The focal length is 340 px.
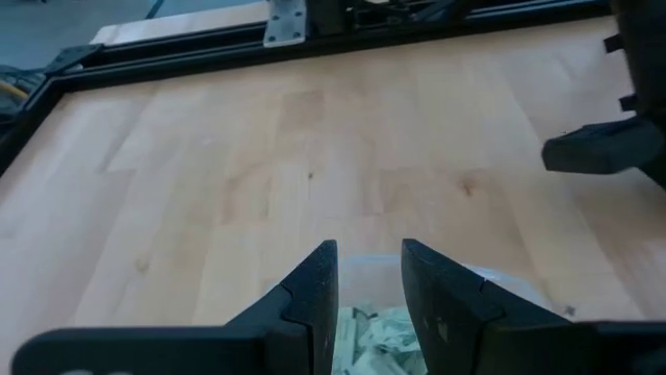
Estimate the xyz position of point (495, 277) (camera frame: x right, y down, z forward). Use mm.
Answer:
(103, 56, 216)

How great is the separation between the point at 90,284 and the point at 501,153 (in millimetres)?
341

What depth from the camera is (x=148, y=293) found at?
0.800 ft

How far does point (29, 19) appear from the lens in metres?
2.797

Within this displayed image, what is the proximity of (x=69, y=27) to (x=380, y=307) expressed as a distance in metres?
3.470

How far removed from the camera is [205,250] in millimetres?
260

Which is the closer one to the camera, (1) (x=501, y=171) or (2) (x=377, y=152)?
(1) (x=501, y=171)

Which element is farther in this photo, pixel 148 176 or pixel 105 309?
pixel 148 176

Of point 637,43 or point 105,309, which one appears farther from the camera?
point 105,309

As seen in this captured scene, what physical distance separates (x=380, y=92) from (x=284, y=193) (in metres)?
0.151

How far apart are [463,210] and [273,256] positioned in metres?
0.145

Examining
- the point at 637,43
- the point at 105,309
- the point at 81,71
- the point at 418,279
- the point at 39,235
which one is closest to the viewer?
the point at 418,279

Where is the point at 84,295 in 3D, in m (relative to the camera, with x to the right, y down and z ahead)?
(-0.188, 0.078, 0.250)

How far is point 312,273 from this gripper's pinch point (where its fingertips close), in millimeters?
33

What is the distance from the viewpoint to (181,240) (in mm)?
269

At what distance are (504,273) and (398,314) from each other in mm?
75

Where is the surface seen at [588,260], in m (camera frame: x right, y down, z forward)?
(0.162, 0.045, 0.214)

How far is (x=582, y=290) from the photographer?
204 mm

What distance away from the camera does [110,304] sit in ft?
0.796

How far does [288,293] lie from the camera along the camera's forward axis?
7.0 centimetres

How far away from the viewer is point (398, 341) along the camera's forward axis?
0.196 meters

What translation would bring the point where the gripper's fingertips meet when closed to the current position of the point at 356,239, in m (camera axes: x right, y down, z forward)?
(0.005, 0.016, 0.138)

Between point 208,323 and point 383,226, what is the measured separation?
138 mm

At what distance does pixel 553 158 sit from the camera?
0.203 meters

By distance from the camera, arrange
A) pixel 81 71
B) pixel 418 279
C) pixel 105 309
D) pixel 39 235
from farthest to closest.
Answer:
pixel 81 71
pixel 39 235
pixel 105 309
pixel 418 279

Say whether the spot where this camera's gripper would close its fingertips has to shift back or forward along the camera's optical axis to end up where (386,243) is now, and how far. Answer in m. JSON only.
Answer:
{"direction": "forward", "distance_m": 0.132}

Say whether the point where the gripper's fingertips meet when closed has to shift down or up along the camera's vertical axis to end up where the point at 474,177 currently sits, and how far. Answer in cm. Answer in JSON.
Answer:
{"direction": "up", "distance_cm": 3.0}
